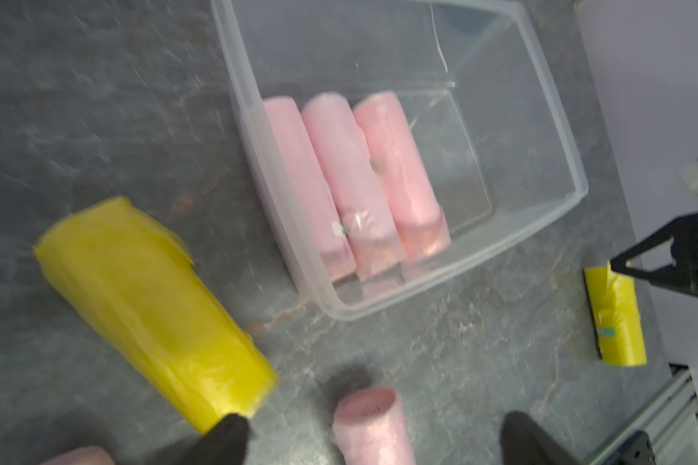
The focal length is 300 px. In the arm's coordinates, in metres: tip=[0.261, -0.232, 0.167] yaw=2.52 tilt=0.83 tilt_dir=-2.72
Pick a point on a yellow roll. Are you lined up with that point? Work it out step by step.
Yellow roll: pixel (151, 306)
Where the gripper would land if lowered straight down: (272, 373)
Error right in the image ≈ -0.074 m
Error up in the image ≈ 0.042 m
Image right, in the arm's axes = (cos(yaw), sin(yaw)) = (cos(2.52), sin(2.52)) = (-0.813, 0.582)
Image up, in the arm's axes = (-sin(yaw), cos(yaw)) = (-0.582, -0.813)
Move = error right × image right + error up × image up = -0.074 × (-0.813, 0.582) + 0.042 × (-0.582, -0.813) = (0.036, -0.077) m
Target = tip + move = (0.261, -0.232) + (0.036, -0.077) = (0.297, -0.309) m
Length of the move = √(0.036² + (-0.077)²) = 0.085 m
Lined up (within 0.02 m)? 0.085 ≥ 0.02, so no
